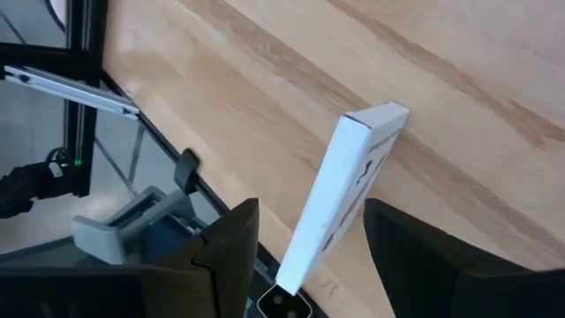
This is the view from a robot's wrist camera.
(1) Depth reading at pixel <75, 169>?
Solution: 51.8 centimetres
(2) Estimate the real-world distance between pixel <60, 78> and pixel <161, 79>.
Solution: 14.7 centimetres
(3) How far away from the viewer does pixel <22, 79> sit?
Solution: 35.9 centimetres
